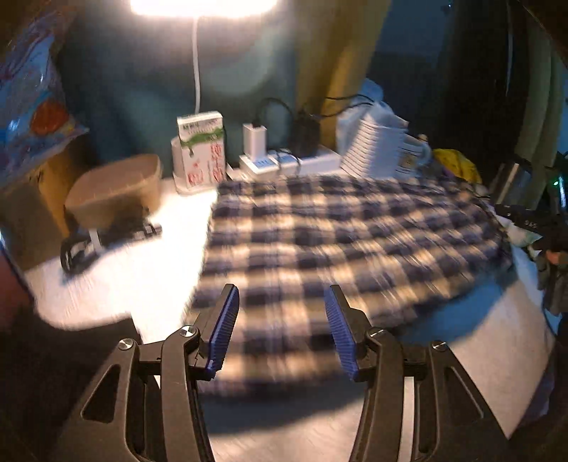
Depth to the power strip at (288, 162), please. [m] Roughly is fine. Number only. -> 0.36
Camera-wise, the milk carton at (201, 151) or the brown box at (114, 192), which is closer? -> brown box
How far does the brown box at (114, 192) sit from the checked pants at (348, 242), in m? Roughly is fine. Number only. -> 0.30
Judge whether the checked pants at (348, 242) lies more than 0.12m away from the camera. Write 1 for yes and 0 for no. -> 1
